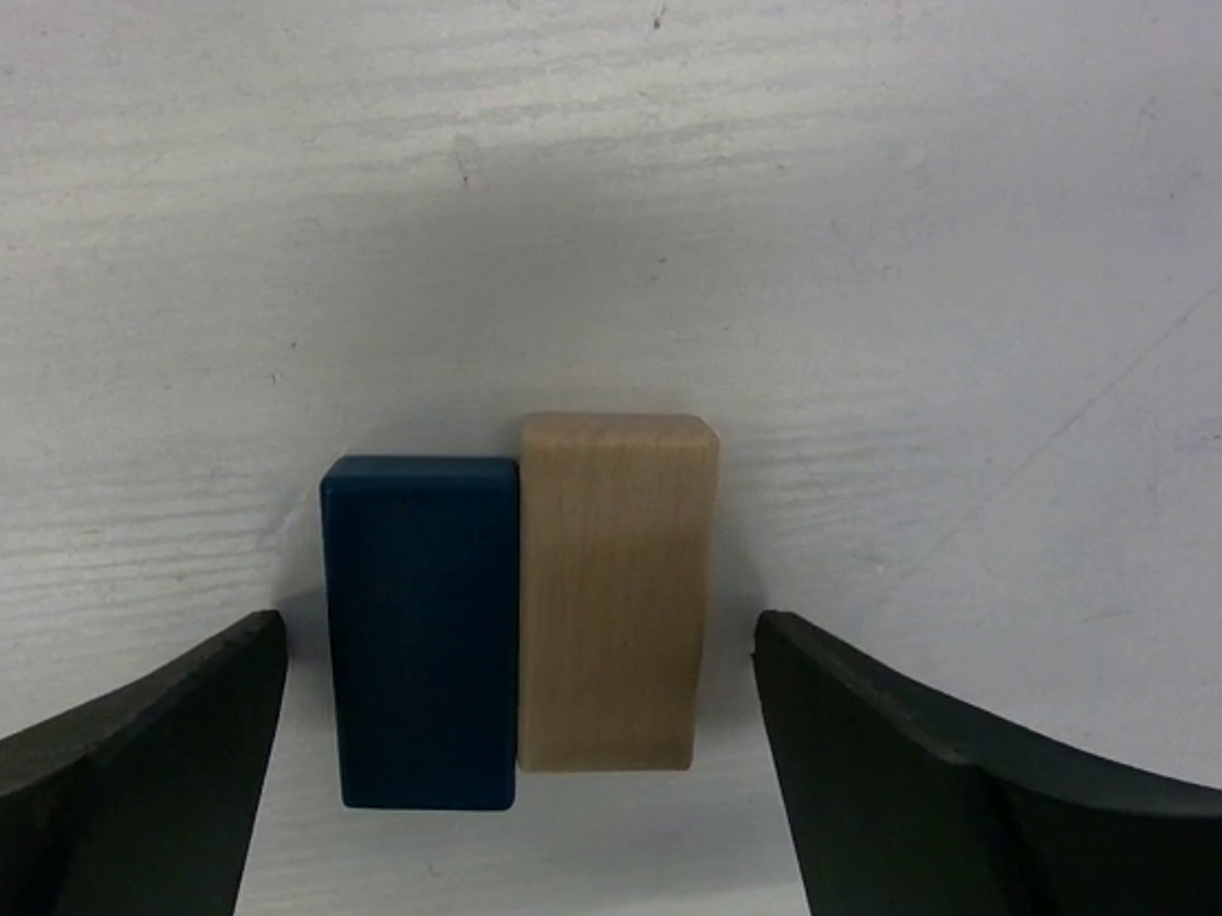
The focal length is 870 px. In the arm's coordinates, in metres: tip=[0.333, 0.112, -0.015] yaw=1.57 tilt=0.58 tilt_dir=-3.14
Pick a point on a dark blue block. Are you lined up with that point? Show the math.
Dark blue block: at (417, 529)
Going straight down, the gripper lands at: (527, 613)
Error right in the image ≈ -0.016 m
Error up in the image ≈ 0.020 m
Image right, in the arm's axes = (cos(yaw), sin(yaw)) = (cos(1.57), sin(1.57)) = (0.001, 1.000)
Image up, in the arm's axes = (-sin(yaw), cos(yaw)) = (-1.000, 0.001)
Move = error right · image right + error up · image up = -0.016 · (0.001, 1.000) + 0.020 · (-1.000, 0.001) = (-0.020, -0.016) m
Target = tip + move = (0.333, 0.112) + (-0.020, -0.016) = (0.313, 0.096) m
Distance to move = √((-0.020)² + (-0.016)²) = 0.026 m
Lined up (within 0.02 m)? 0.026 ≥ 0.02, so no
